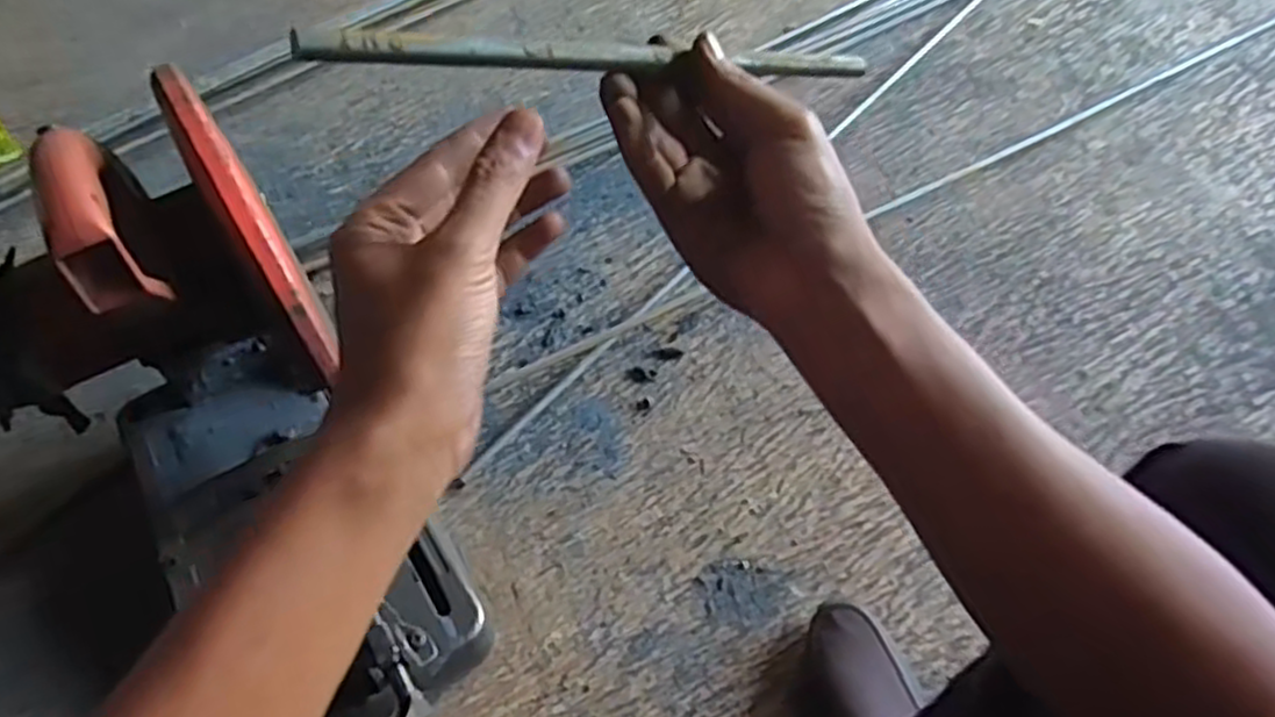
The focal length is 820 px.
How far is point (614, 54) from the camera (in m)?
0.345
